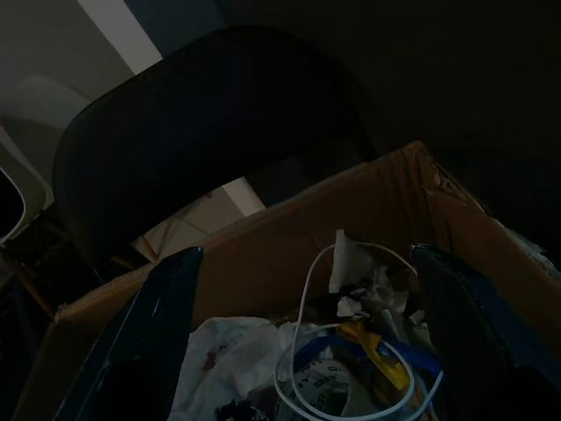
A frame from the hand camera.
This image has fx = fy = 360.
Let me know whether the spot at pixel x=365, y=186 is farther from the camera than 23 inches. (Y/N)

N

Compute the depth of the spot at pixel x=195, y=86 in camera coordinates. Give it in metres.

0.443 metres

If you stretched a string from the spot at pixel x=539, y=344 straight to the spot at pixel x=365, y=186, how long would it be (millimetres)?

295 millimetres

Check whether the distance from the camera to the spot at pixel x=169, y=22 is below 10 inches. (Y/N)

N

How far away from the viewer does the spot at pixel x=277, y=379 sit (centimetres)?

28.8 centimetres

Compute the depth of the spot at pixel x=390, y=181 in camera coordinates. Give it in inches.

14.1 inches

